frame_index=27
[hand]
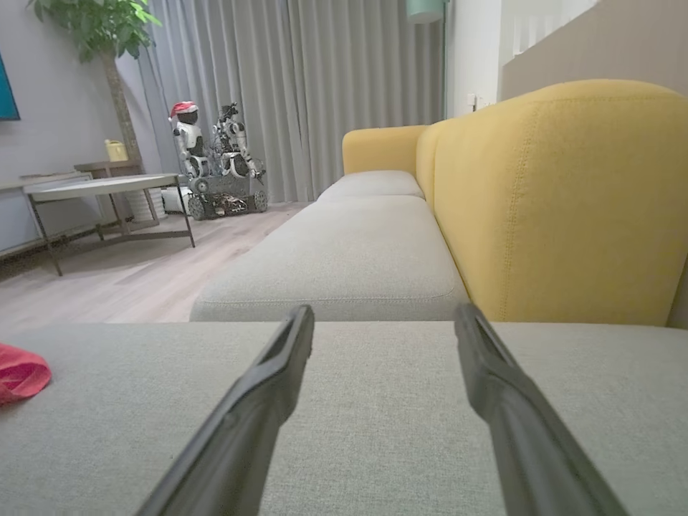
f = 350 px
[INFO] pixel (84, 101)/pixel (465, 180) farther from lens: pixel (84, 101)
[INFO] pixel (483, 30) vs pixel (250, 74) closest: pixel (483, 30)
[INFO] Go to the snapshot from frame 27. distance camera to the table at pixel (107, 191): 6 feet
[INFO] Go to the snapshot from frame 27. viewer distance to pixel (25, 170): 8 feet
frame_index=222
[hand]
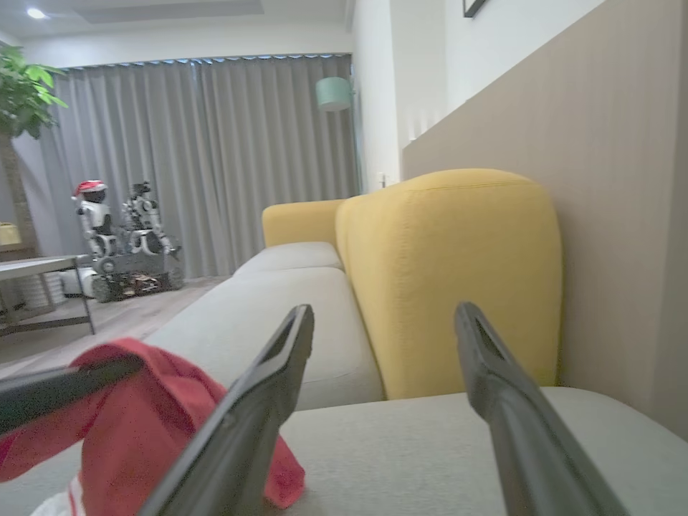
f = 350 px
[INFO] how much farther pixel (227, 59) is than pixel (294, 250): 4 feet
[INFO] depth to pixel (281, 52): 12 feet
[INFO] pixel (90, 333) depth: 7 feet
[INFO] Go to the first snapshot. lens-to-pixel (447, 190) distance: 4 feet
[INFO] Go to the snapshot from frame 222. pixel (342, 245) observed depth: 6 feet
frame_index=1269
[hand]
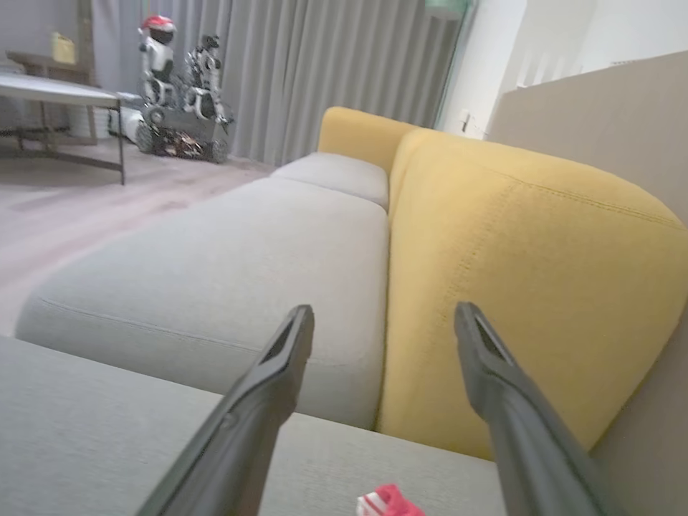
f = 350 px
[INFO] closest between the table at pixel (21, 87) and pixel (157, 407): pixel (157, 407)
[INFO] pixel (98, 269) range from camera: 2 feet
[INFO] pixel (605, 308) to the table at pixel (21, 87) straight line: 7 feet
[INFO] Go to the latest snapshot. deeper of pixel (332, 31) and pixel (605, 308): pixel (332, 31)
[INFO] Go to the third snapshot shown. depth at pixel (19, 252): 4 feet
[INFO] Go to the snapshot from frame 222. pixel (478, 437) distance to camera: 1 foot
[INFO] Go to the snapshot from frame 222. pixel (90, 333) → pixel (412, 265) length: 8 feet
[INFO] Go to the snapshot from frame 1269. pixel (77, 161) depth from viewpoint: 7 feet
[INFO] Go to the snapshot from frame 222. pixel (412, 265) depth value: 2 feet
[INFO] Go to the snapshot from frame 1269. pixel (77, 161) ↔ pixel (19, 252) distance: 3 feet
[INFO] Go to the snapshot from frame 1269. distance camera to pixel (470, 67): 7 feet
